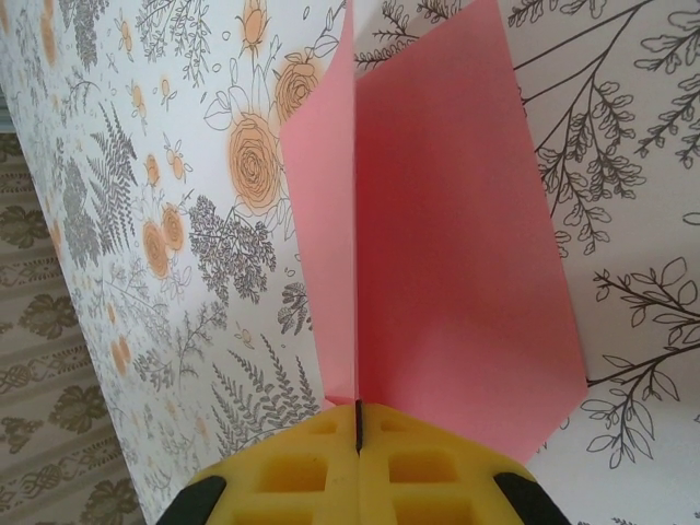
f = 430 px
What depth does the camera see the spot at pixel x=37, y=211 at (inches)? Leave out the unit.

25.5

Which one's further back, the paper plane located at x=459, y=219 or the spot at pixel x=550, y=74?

paper plane located at x=459, y=219

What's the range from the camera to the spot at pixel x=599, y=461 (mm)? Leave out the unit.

105

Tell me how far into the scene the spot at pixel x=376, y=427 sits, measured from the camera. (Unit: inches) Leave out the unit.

3.1

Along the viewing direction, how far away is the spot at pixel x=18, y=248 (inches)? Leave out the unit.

24.3

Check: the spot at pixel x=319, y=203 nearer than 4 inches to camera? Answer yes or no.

No.

